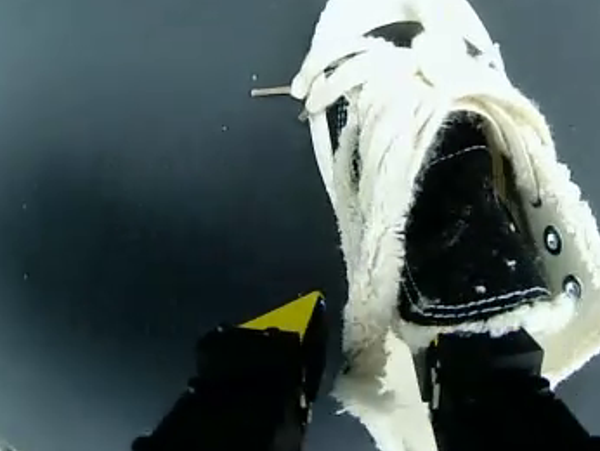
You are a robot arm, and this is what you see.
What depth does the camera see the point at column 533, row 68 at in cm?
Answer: 17.2cm
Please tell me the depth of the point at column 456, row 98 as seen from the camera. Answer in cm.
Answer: 9.2cm
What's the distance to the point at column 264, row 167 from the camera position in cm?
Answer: 18.2cm
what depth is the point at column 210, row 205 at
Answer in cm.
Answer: 18.4cm
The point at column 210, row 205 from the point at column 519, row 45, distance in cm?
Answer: 20.1cm
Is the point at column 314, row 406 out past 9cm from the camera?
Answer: yes
